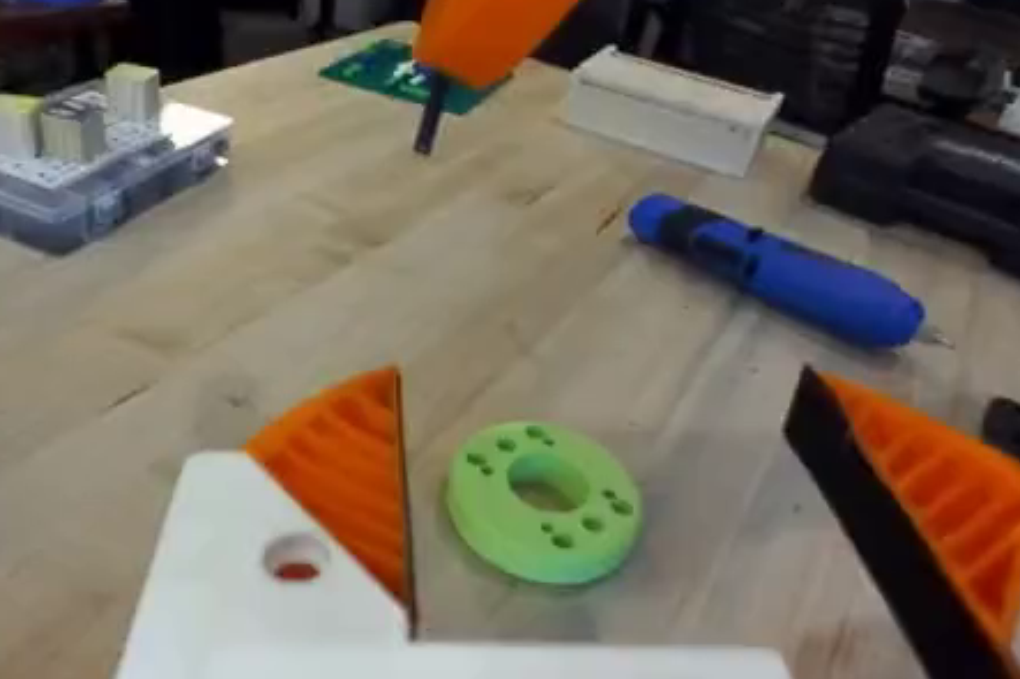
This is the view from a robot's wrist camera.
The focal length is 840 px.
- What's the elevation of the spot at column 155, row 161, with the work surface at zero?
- Its height is 3 cm.
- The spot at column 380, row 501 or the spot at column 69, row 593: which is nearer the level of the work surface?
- The spot at column 69, row 593 is lower.
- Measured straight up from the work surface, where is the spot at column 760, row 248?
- It's 4 cm up.
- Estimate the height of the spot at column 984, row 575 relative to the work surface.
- Its height is 22 cm.
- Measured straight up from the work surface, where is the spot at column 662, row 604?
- It's 0 cm up.
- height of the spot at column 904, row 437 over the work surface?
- It's 21 cm up.
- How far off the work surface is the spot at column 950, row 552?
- Its height is 21 cm.
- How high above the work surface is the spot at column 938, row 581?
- It's 21 cm up.
